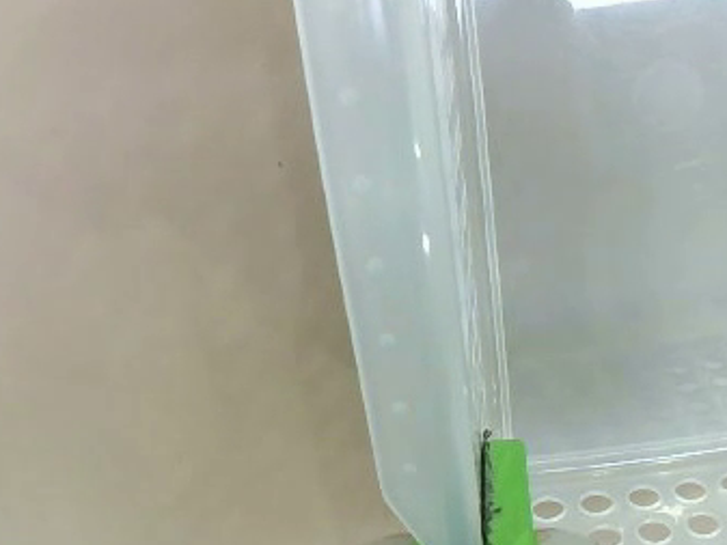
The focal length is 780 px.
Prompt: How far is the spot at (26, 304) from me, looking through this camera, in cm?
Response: About 18.5cm.

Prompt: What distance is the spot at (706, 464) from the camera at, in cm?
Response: About 18.2cm.

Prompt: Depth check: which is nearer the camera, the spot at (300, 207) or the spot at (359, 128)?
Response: The spot at (359, 128).

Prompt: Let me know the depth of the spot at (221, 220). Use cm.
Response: About 17.1cm.

